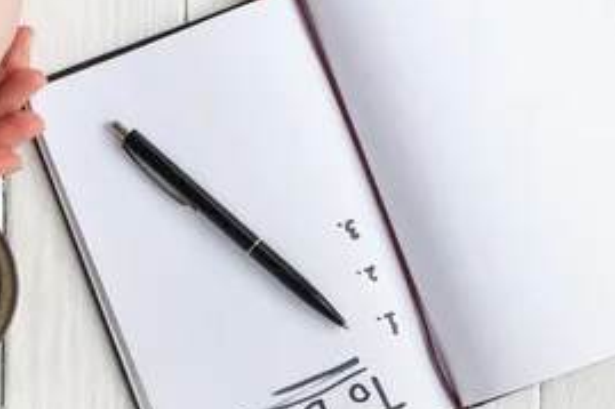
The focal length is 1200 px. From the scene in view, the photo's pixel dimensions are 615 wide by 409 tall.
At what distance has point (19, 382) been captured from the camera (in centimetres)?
75

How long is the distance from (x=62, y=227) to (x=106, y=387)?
0.35 feet

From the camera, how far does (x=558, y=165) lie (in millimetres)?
782

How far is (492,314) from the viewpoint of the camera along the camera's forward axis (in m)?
0.77

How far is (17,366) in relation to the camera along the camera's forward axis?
0.75m

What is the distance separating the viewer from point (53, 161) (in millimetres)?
752

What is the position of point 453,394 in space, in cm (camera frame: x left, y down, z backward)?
(-9, 12, -78)

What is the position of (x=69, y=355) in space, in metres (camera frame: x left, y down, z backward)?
(0.15, 0.10, -0.76)

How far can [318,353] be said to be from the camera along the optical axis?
2.51ft

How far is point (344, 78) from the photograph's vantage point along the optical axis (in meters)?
0.77

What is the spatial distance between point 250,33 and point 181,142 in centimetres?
8

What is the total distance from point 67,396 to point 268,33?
0.87ft

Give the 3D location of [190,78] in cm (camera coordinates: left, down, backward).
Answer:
(7, -8, -76)

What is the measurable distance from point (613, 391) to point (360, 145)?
24cm

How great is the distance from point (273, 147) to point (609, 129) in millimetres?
218

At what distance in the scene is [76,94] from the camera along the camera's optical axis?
2.48ft

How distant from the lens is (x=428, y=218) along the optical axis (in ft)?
2.53

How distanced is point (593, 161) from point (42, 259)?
36 cm
